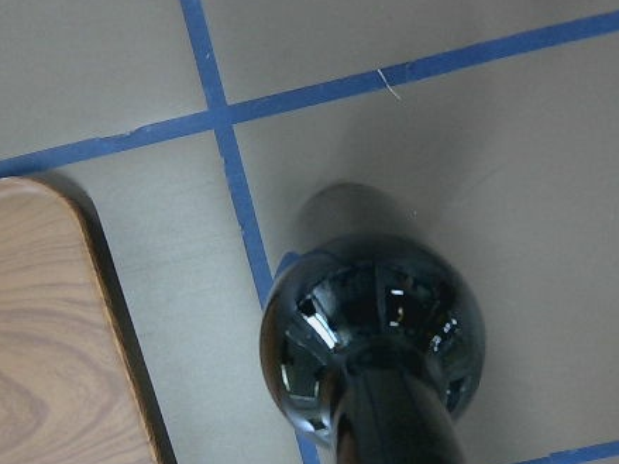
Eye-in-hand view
Q: Please report the distance between the lens and the spot at pixel (423,195). (Unit: inches)
A: 13.6 in
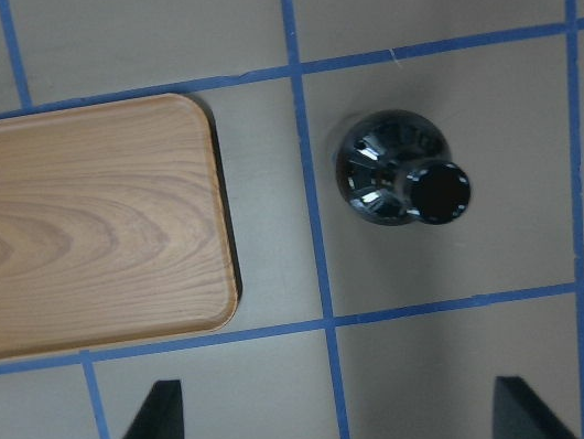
Q: Please report the distance between the lens and the spot at pixel (32,151). (Unit: inches)
A: 18.2 in
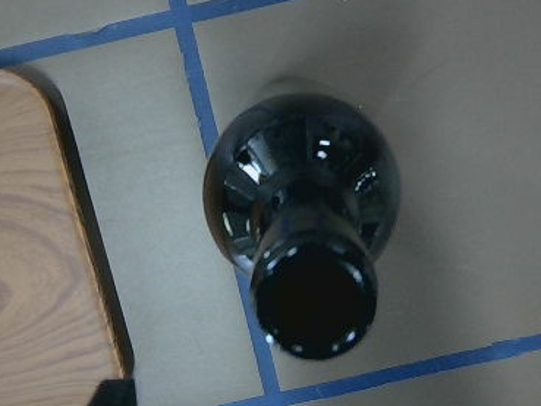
Q: Please report the distance between the lens and the spot at pixel (135,144). (Unit: inches)
A: 15.5 in
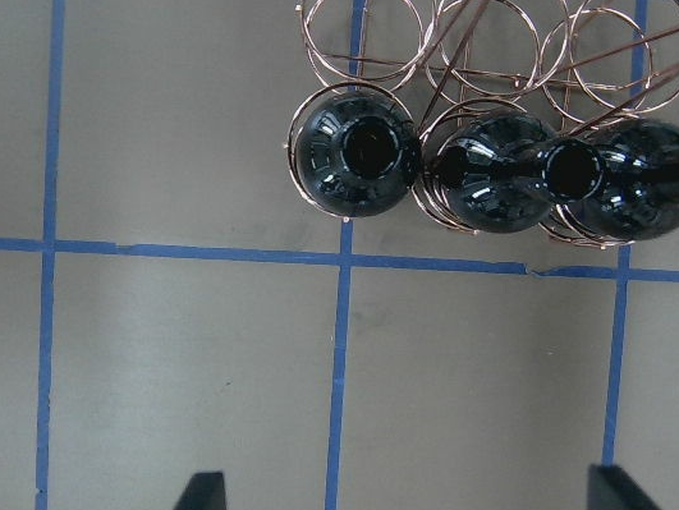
Q: Please report the distance between the lens and the spot at pixel (558,42). (Unit: inches)
A: 19.1 in
